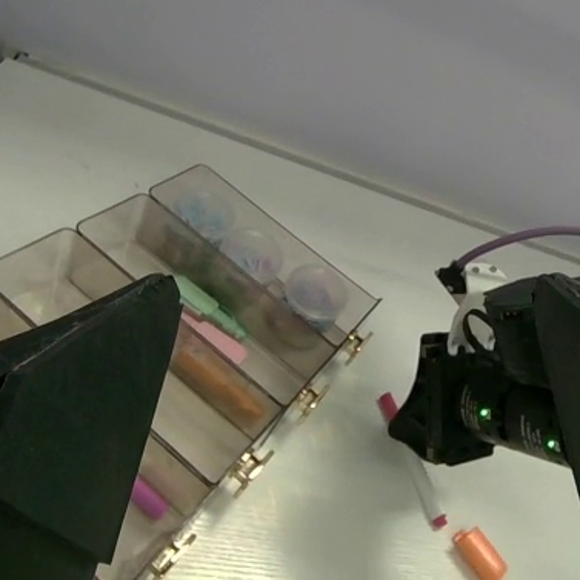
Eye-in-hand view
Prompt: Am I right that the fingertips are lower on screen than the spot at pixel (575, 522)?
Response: No

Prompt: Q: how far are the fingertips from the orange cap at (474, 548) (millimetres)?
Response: Approx. 418 millimetres

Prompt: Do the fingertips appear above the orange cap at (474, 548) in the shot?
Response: Yes

